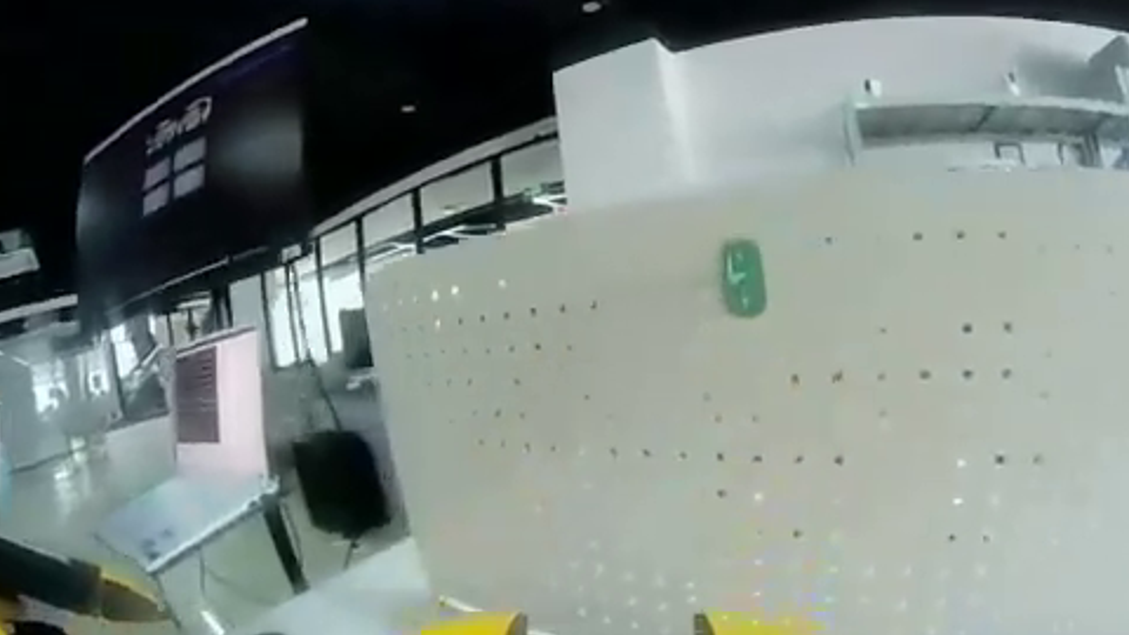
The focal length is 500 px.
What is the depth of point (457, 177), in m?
4.164
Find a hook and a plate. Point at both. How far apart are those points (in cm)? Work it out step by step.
Hook: at (739, 276), depth ≈ 27.7 cm
Plate: at (878, 462), depth ≈ 25.7 cm
Difference in the image plane ≈ 13.5 cm
Depth difference = 27.7 - 25.7 = 2.0 cm
Distance = √(difference in the image plane² + depth difference²) = √(13.5² + 2.0²) = 13.6 cm
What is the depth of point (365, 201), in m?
4.789
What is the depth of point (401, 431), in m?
0.469
